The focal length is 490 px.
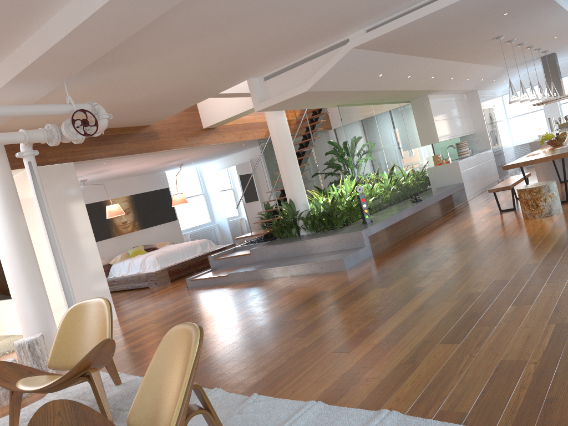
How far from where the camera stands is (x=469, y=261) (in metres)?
4.96

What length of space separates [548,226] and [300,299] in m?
2.98

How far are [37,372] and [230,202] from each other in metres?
9.68

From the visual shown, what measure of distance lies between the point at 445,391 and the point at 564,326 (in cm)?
93

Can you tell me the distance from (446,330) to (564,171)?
4625 millimetres

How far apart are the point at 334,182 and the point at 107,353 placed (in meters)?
8.06

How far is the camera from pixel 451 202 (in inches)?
395

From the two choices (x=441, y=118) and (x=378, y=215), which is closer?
(x=378, y=215)

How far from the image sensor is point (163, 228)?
40.0ft

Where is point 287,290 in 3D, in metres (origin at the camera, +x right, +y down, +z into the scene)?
(0.04, 0.92, 5.83)

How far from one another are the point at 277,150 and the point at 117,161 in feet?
9.14

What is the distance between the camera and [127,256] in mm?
10481

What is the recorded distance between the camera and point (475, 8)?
526cm

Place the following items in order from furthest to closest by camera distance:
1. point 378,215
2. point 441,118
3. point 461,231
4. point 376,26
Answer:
point 441,118 > point 378,215 > point 461,231 > point 376,26

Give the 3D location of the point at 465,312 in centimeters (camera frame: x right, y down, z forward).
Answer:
(131, 71, 354)

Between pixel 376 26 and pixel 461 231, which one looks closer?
pixel 376 26

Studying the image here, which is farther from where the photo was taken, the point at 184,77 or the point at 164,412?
the point at 184,77

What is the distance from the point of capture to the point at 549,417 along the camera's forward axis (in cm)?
204

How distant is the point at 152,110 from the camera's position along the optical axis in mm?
6883

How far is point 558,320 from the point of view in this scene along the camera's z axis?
297 centimetres

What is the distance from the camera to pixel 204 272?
27.0 feet

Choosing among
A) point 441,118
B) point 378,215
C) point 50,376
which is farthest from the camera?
point 441,118

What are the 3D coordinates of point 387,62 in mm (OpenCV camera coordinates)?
(1395, -2031, 6635)
